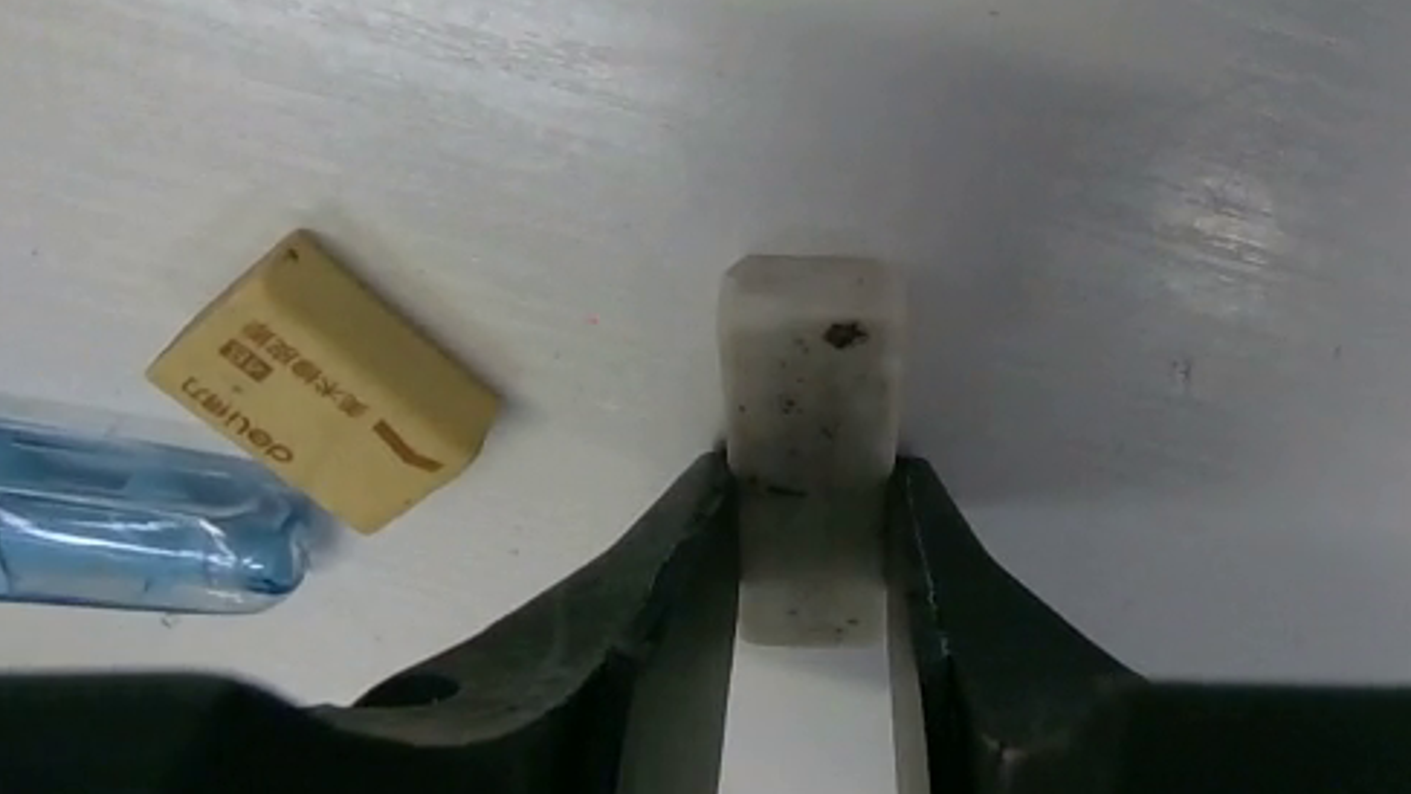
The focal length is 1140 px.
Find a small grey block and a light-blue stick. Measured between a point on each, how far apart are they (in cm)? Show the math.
Small grey block: at (809, 412), depth ≈ 12.9 cm
Light-blue stick: at (76, 525), depth ≈ 14.5 cm
Difference across the image ≈ 9.6 cm
Depth difference = 14.5 − 12.9 = 1.6 cm
Straight-line distance = √(difference across the image² + depth difference²) = √(9.6² + 1.6²) = 9.7 cm
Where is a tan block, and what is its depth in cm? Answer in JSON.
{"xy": [325, 381], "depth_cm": 12.9}
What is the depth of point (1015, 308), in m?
0.132
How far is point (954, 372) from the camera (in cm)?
13.7
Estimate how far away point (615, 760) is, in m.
0.076
